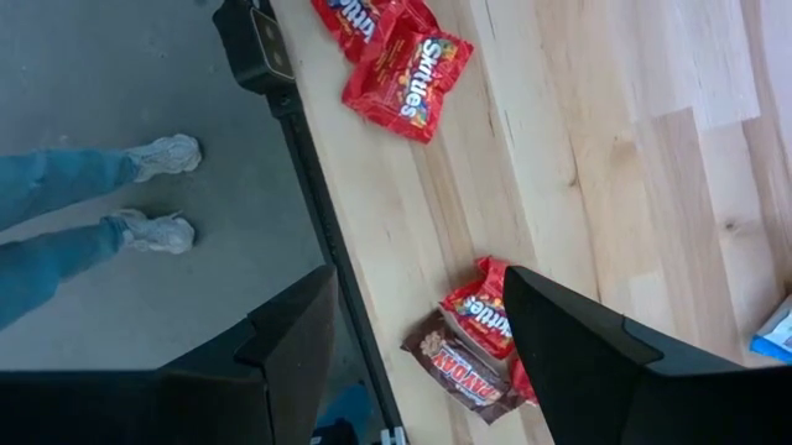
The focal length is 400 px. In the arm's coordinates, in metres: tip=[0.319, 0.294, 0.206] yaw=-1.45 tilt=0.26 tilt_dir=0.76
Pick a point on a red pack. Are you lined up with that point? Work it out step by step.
Red pack: pixel (400, 84)
Where the gripper would land: (450, 205)
Error right in the picture: about -0.037 m
Error up in the picture: about 0.087 m
Picture right, in the arm's axes = (cos(yaw), sin(yaw)) = (cos(-1.45), sin(-1.45)) = (0.121, -0.993)
Picture up, in the arm's axes = (-sin(yaw), cos(yaw)) = (0.993, 0.121)
Move = error right * picture right + error up * picture up = -0.037 * (0.121, -0.993) + 0.087 * (0.993, 0.121) = (0.082, 0.047) m
New position = tip + move = (0.319, 0.294) + (0.082, 0.047) = (0.401, 0.341) m
Length of the move = sqrt(0.082^2 + 0.047^2) = 0.095 m
Lined up (within 0.02 m)? 0.095 >= 0.02, so no
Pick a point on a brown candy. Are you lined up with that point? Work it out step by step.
Brown candy: pixel (468, 378)
Where the gripper would land: (450, 205)
Error right in the picture: about 0.016 m
Error up in the picture: about -0.130 m
Picture right, in the arm's axes = (cos(yaw), sin(yaw)) = (cos(-1.45), sin(-1.45)) = (0.121, -0.993)
Picture up, in the arm's axes = (-sin(yaw), cos(yaw)) = (0.993, 0.121)
Move = error right * picture right + error up * picture up = 0.016 * (0.121, -0.993) + (-0.130) * (0.993, 0.121) = (-0.127, -0.032) m
New position = tip + move = (0.319, 0.294) + (-0.127, -0.032) = (0.192, 0.262) m
Length of the move = sqrt((-0.127)^2 + (-0.032)^2) = 0.131 m
Lined up (within 0.02 m)? 0.131 >= 0.02, so no
